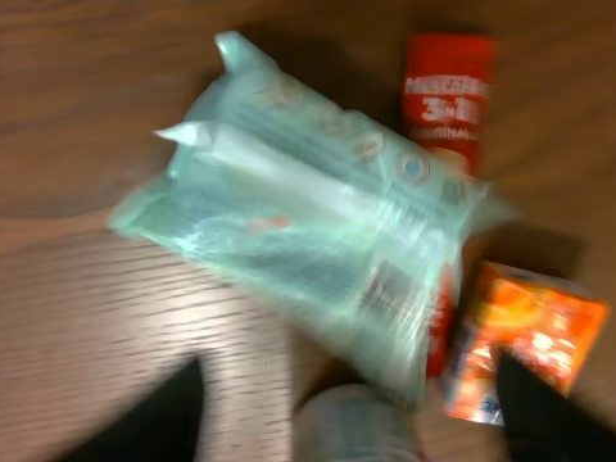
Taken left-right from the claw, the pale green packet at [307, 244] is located 1.3 centimeters to the left.
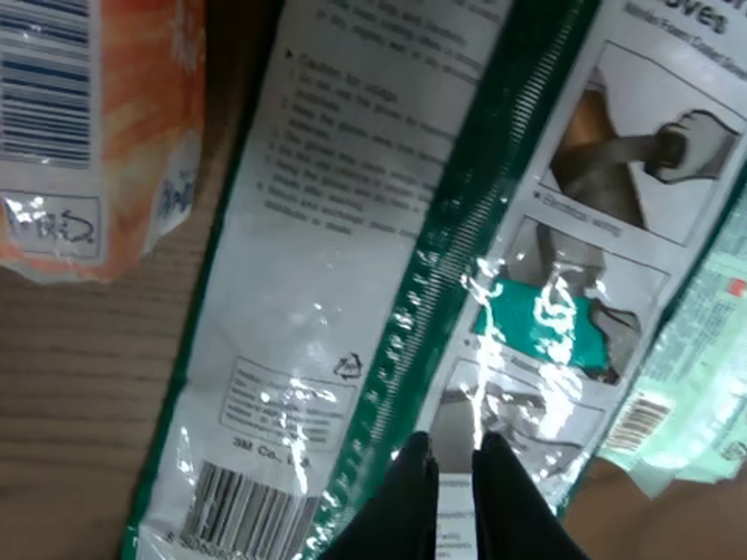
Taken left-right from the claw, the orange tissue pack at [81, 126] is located 5.6 centimeters to the left.
